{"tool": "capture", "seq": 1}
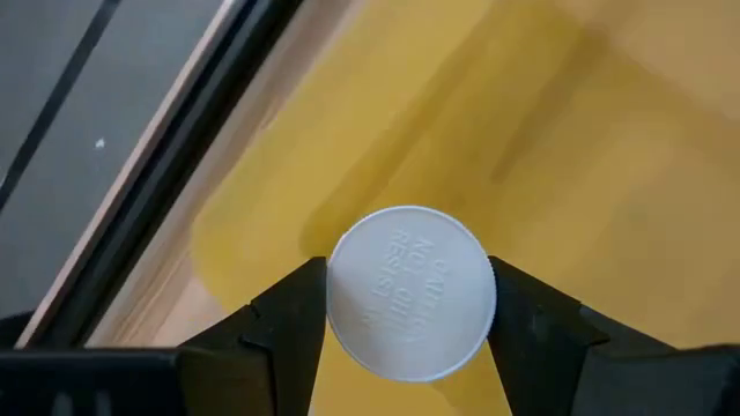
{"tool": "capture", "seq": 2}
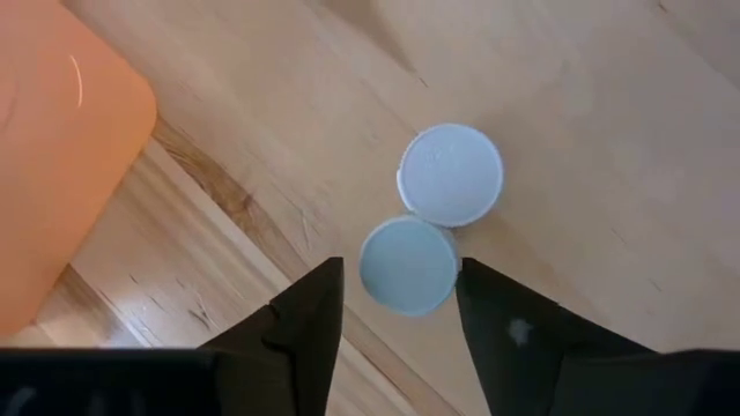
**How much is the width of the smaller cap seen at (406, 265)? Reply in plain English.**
To grasp the smaller cap seen at (406, 265), the gripper must open about 2.6 cm.

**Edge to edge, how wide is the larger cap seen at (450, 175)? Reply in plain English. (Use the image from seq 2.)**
The larger cap seen at (450, 175) is approximately 2.6 cm in width.

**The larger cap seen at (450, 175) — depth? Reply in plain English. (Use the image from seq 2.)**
The larger cap seen at (450, 175) appears at a camera distance of 9.7 cm.

